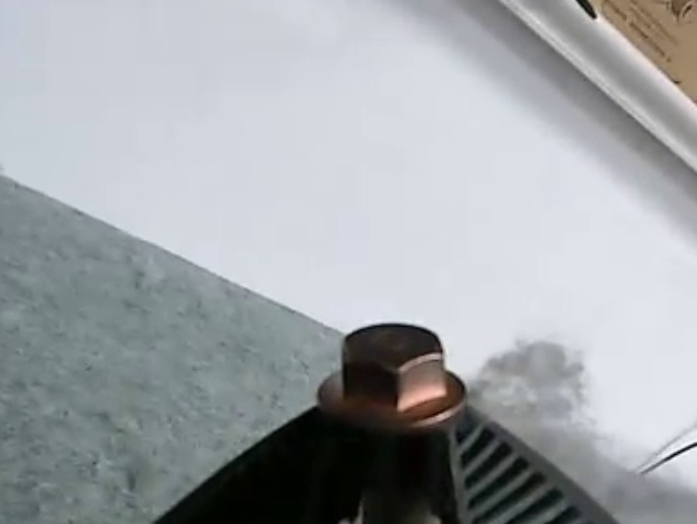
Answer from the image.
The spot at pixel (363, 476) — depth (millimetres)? 119
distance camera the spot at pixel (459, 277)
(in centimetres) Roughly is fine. 63
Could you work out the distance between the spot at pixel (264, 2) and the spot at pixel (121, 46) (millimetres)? 88
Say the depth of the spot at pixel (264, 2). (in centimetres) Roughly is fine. 50
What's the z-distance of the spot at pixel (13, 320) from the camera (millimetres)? 394
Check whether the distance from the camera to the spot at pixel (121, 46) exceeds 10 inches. Yes
